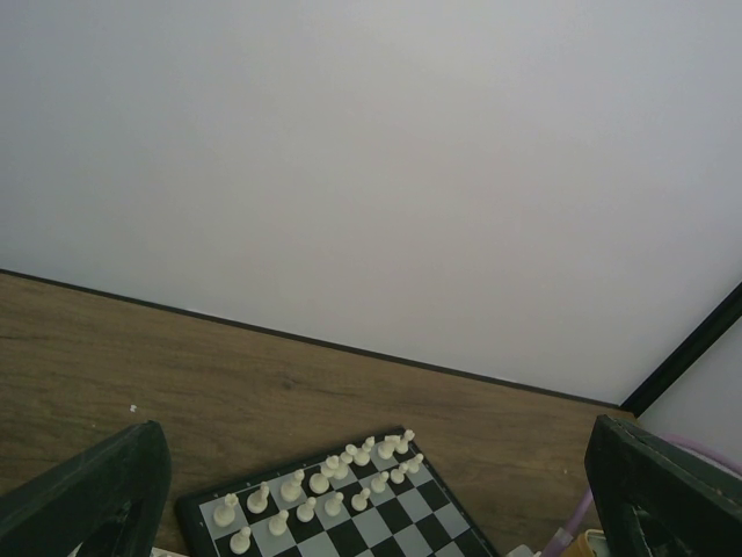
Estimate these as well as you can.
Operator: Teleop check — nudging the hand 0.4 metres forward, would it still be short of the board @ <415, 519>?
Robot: no
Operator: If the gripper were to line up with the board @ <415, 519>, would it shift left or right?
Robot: right
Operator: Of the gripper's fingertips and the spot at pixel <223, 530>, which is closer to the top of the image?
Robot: the gripper's fingertips
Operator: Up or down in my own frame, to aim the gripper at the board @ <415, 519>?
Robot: down
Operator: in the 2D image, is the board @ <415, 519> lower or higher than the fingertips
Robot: lower
